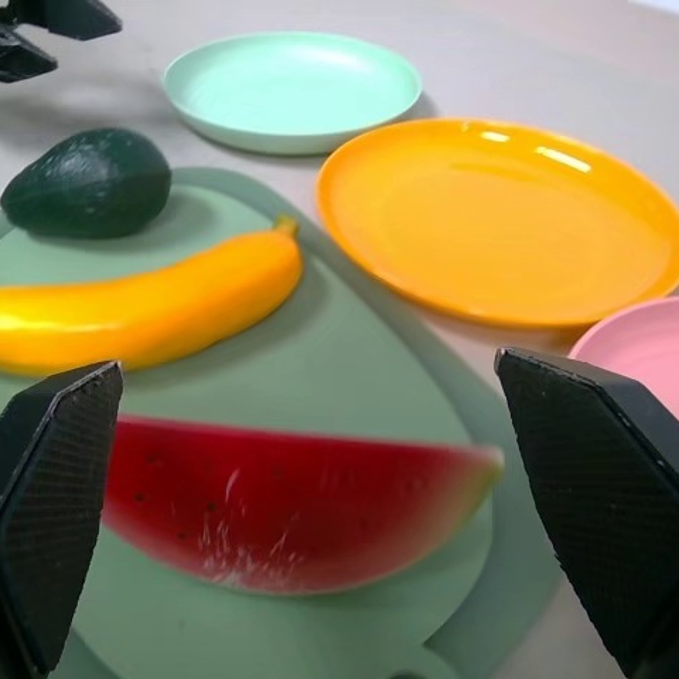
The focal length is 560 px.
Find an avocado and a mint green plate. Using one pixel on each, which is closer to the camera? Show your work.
Avocado: pixel (101, 184), depth ≈ 26.8 cm
Mint green plate: pixel (263, 92), depth ≈ 42.8 cm
Depths: 26.8 < 42.8
Closer to the camera: avocado
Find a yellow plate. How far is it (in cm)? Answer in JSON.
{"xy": [494, 222], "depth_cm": 30.6}
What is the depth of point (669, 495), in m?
0.06
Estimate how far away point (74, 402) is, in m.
0.08
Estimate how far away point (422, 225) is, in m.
0.30
